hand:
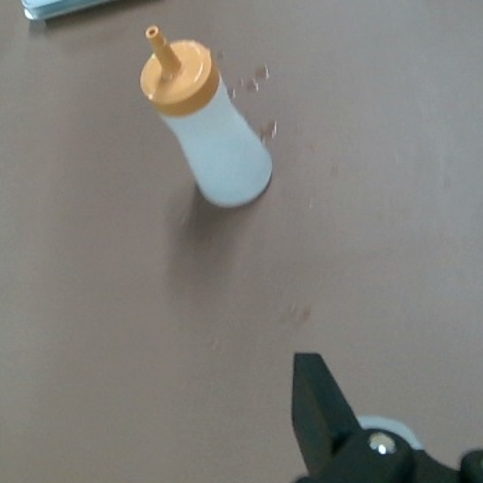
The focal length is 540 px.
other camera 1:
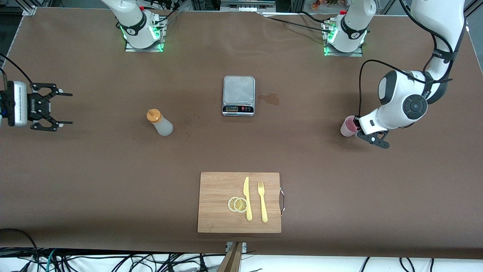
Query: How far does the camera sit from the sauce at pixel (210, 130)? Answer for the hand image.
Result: I'd estimate 0.39 meters.
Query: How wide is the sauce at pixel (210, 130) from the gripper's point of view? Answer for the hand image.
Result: It's about 0.05 meters across.
